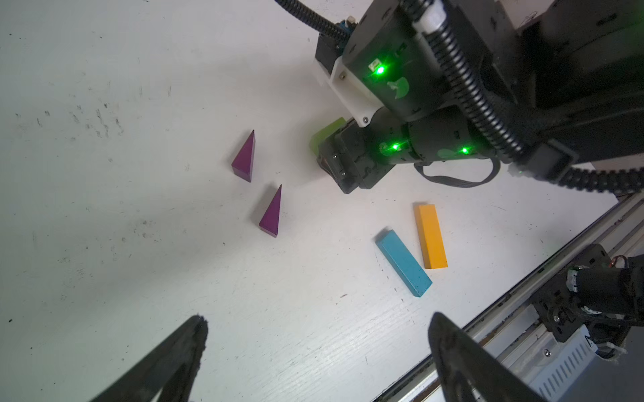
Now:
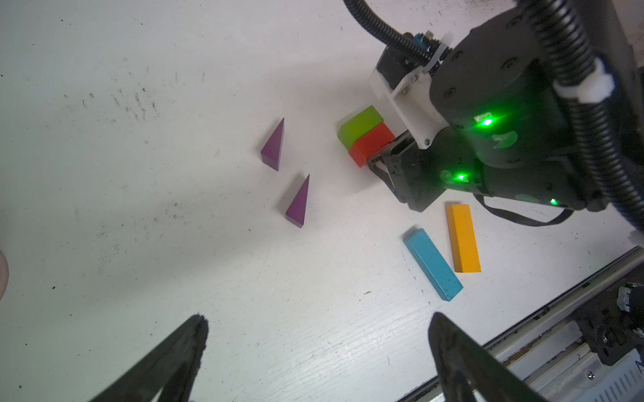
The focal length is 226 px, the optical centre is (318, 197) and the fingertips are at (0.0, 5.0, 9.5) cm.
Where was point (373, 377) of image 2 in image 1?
[352, 377]
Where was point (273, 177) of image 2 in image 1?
[246, 189]
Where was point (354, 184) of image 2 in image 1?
[326, 190]
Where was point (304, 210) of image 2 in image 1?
[278, 219]
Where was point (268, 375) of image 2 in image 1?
[248, 387]
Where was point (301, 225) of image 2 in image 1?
[275, 235]
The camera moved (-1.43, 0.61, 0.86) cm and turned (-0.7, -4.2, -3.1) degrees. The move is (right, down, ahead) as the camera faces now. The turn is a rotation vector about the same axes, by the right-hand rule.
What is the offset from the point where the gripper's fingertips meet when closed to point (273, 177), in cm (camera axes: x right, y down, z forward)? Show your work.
Same point in image 1: (246, 189)
Lens distortion: small
Without the rotation = (246, 189) rotated by (0.7, 4.2, 3.1) degrees = (264, 183)
Shift in x = 264 - 273 = -9 px, too small to triangulate
Depth ~ 31.4 cm
Right of the camera ~ -6.2 cm
Down from the camera ~ -2.6 cm
Offset = (right, down, depth) - fingertips = (-6.2, -2.6, 31.4) - (0.0, 5.0, 9.5) = (-6.2, -7.6, 21.9) cm
If I closed now, would that point be between the fingertips? no
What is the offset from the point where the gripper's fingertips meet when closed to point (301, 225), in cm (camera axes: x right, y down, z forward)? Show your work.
Same point in image 1: (275, 235)
Lens distortion: small, but non-square pixels can throw off triangulation
Depth ~ 27.8 cm
Right of the camera ~ -2.1 cm
Down from the camera ~ 3.2 cm
Offset = (right, down, depth) - fingertips = (-2.1, 3.2, 27.8) - (0.0, 5.0, 9.5) = (-2.1, -1.8, 18.3) cm
If I closed now, would that point be between the fingertips? no
